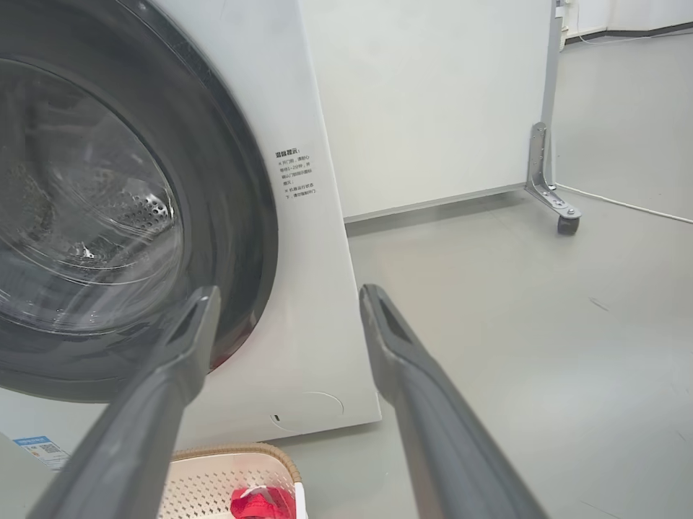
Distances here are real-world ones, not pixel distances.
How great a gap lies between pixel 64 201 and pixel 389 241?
0.91m

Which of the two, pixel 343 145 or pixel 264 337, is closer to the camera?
pixel 264 337

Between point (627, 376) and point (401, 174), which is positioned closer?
point (627, 376)

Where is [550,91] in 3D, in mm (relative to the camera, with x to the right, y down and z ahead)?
(507, -421, 974)

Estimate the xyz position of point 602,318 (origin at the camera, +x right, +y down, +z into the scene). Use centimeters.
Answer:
(50.0, 11.7, 74.3)

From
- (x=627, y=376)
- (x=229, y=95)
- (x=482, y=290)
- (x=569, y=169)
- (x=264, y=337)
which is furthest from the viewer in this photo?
(x=569, y=169)

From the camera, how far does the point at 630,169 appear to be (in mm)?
1223

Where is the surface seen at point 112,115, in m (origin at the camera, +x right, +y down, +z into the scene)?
(-0.215, -0.134, 0.313)

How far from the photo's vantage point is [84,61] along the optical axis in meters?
0.28

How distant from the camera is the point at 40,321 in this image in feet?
1.32

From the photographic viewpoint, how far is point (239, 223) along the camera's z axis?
0.35m

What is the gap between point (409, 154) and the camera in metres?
1.03

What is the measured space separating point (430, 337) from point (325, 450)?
0.33m

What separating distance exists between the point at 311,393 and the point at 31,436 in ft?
1.54

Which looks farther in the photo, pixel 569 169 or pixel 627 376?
pixel 569 169

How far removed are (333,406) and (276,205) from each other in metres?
0.35

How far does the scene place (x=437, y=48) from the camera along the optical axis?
2.949ft

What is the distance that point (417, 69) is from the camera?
0.92 m

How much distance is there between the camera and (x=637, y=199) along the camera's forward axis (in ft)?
3.51

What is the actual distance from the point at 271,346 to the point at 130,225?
0.23 metres

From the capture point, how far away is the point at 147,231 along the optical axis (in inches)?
15.82

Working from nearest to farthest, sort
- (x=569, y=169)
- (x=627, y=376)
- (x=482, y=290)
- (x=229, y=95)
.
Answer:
(x=229, y=95), (x=627, y=376), (x=482, y=290), (x=569, y=169)

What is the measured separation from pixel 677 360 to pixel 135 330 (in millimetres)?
857
